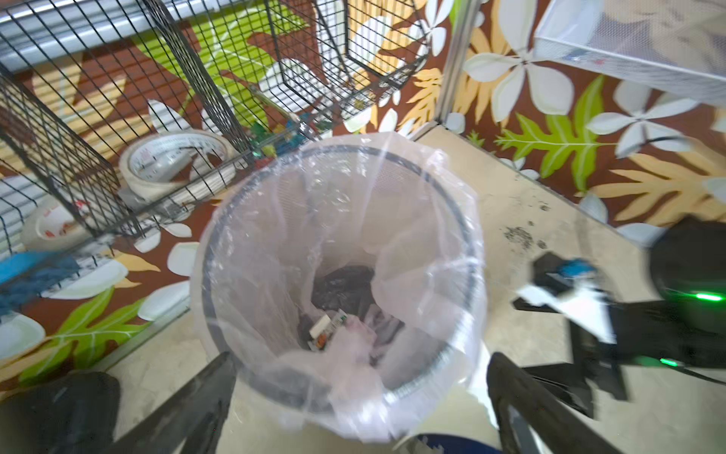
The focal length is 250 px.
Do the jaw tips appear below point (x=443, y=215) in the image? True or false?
True.
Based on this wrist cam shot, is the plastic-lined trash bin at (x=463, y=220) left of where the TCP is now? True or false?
False.
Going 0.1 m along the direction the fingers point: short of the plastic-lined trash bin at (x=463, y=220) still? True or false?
True.
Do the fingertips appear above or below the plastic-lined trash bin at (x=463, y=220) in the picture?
Below.
